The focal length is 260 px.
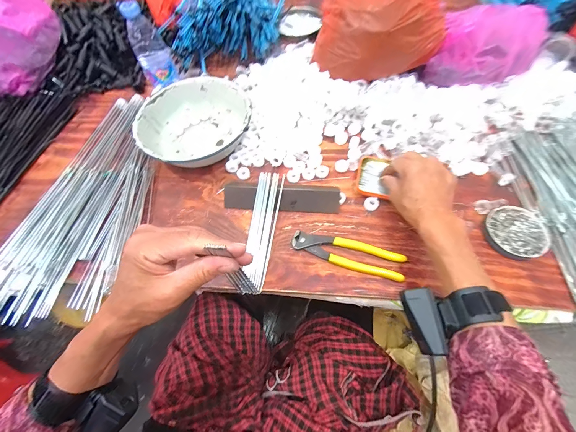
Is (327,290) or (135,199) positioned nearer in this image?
(327,290)

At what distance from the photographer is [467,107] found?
0.501 meters

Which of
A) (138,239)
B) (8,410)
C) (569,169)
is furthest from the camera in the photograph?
(569,169)

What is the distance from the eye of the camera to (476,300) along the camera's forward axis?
0.876ft

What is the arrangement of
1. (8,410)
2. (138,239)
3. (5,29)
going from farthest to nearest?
(5,29)
(8,410)
(138,239)

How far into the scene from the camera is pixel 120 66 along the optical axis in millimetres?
613

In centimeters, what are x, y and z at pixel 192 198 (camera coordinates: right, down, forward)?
(-17.0, -3.2, 46.6)

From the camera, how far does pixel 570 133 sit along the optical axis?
46.4 centimetres

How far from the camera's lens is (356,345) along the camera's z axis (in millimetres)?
473

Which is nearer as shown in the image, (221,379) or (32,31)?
(221,379)

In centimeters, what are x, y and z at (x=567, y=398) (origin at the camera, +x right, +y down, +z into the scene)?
(68.7, 45.0, 63.9)

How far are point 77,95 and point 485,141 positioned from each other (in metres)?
0.861

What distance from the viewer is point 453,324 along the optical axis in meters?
0.276

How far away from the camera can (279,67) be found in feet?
1.880

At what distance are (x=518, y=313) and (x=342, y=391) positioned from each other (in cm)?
29.1

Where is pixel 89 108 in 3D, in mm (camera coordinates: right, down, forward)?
(-458, -248, 599)

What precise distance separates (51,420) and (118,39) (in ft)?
2.469

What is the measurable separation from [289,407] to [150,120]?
0.579 meters

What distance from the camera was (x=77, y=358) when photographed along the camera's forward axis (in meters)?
0.243

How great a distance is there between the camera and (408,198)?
0.352 m

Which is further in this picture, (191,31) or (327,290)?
(191,31)

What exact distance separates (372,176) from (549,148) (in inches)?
12.33
